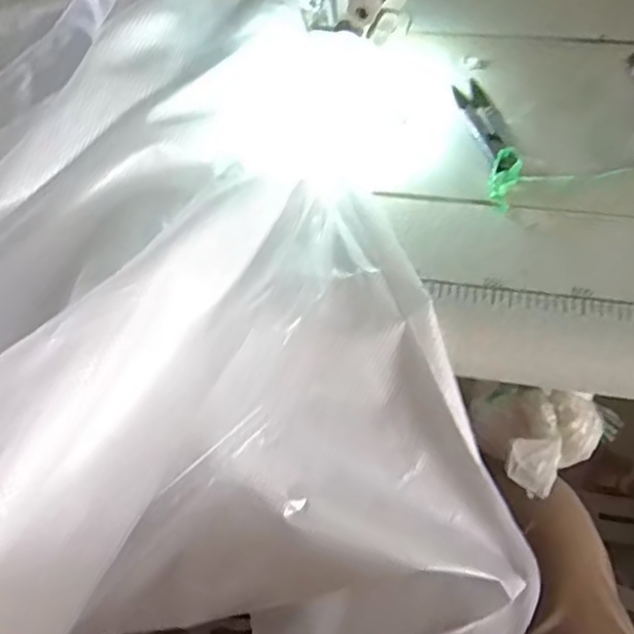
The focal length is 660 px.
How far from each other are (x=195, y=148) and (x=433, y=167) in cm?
15.5

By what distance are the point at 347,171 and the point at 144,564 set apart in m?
0.267

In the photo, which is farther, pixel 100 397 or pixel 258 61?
pixel 258 61

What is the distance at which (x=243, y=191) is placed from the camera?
374mm

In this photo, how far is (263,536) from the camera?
332 millimetres

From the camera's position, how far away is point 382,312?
372 millimetres

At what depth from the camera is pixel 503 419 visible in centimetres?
55.3

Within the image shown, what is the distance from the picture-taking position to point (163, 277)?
32.2cm

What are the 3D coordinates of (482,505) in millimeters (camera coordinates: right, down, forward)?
(96, 110, 384)

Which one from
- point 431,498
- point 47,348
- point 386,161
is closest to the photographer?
point 47,348

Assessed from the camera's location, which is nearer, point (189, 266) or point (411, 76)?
point (189, 266)

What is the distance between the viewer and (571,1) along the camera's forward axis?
0.519 meters

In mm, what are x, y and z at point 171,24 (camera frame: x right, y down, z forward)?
(-105, -212, 479)

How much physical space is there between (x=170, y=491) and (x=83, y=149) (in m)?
0.224

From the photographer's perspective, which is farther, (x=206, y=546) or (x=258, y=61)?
(x=258, y=61)

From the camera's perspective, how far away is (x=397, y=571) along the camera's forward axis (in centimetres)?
33.5

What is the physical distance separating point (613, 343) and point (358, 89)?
0.243m

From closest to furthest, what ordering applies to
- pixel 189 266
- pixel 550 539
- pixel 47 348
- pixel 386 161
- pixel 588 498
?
pixel 47 348 → pixel 189 266 → pixel 386 161 → pixel 550 539 → pixel 588 498

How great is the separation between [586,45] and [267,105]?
249 millimetres

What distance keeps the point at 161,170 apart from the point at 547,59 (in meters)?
0.297

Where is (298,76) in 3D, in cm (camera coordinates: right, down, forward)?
(-1.2, -16.6, 45.8)

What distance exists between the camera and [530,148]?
1.439 feet

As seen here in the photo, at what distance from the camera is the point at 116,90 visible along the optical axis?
0.419 meters
